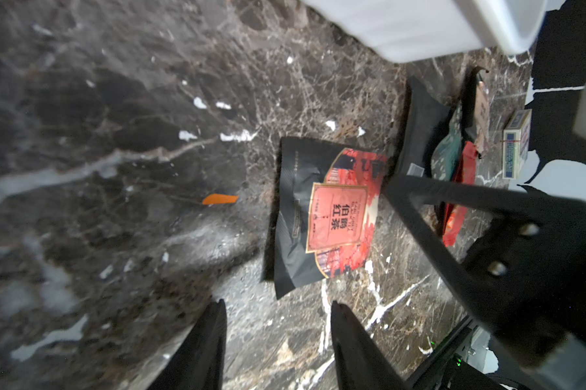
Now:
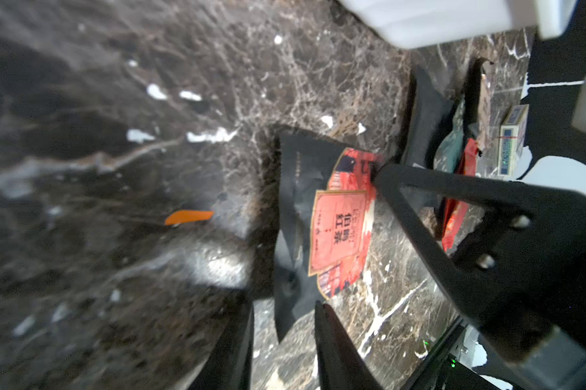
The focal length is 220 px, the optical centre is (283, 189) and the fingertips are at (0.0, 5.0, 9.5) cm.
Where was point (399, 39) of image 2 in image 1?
[392, 55]
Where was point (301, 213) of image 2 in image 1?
[300, 200]
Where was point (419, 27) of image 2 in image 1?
[407, 46]
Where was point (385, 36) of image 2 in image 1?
[380, 53]
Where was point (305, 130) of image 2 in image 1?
[312, 132]
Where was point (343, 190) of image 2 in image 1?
[341, 184]
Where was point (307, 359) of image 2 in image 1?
[314, 335]
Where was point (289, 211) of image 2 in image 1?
[288, 198]
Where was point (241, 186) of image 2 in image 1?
[259, 177]
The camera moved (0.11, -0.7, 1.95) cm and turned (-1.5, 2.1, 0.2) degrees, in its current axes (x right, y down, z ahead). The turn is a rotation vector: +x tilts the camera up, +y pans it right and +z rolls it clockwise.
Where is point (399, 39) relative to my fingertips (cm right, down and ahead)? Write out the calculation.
In image 1: (392, 55)
Lens distortion: small
With the camera's turn undone = (392, 55) rotated by (1.5, -2.1, -0.2) degrees = (383, 49)
Parallax in x = 383 − 399 = -16 px
Pixels from centre = 383 − 283 = 100 px
Depth = (focal length × move right − pixels from centre × move ahead) ÷ parallax = (220 × 0.11 − 100 × 1.95) ÷ (-16) = (24.2 − 195) ÷ (-16) = -170.8 ÷ (-16) = 10.7 cm
Right of the camera ≈ 5.7 cm
Down from the camera ≈ -6.9 cm
Offset = (right, down, depth) − fingertips = (5.7, -6.9, 10.7) − (0.0, 5.0, 9.5) = (5.7, -11.9, 1.2) cm
Between the fingers? no
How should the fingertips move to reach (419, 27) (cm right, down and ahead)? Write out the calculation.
In image 1: (407, 46)
Lens distortion: small
With the camera's turn undone = (407, 46) rotated by (1.5, -2.1, -0.2) degrees = (398, 40)
Parallax in x = 398 − 419 = -21 px
Pixels from centre = 398 − 283 = 115 px
Depth = (focal length × move right − pixels from centre × move ahead) ÷ parallax = (220 × 0.11 − 115 × 1.95) ÷ (-21) = (24.2 − 224.25) ÷ (-21) = -200.05 ÷ (-21) = 9.5 cm
Right of the camera ≈ 5.9 cm
Down from the camera ≈ -6.6 cm
Offset = (right, down, depth) − fingertips = (5.9, -6.6, 9.5) − (0.0, 5.0, 9.5) = (5.9, -11.6, 0.0) cm
Between the fingers? no
